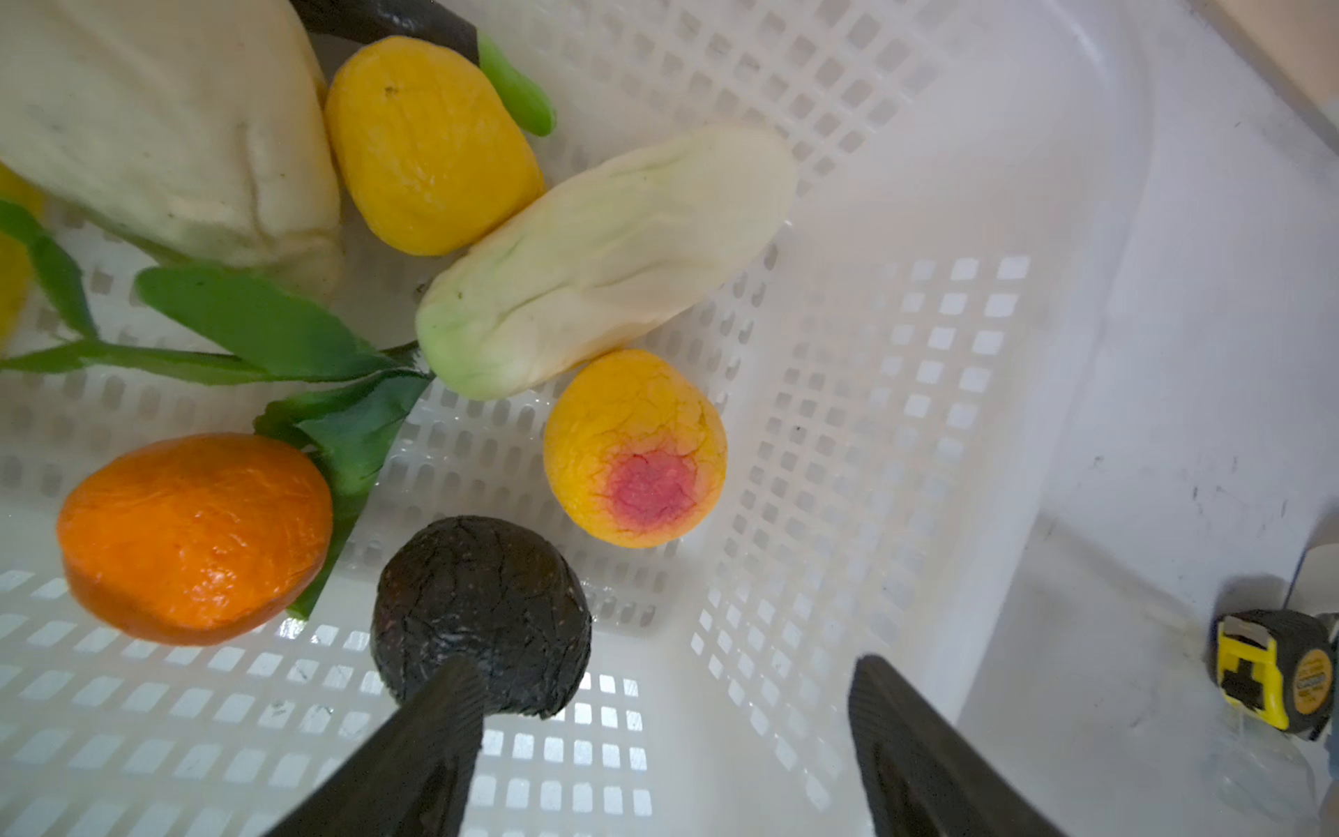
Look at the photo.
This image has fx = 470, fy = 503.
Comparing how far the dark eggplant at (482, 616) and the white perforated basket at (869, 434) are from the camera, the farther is the white perforated basket.
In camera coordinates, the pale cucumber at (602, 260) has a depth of 14.1 centimetres.
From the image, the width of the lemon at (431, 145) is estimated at 4.7 centimetres.
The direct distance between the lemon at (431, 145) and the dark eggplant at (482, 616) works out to 12.3 centimetres.
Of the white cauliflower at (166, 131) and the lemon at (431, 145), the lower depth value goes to the white cauliflower.
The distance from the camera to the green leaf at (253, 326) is 11.1 centimetres.
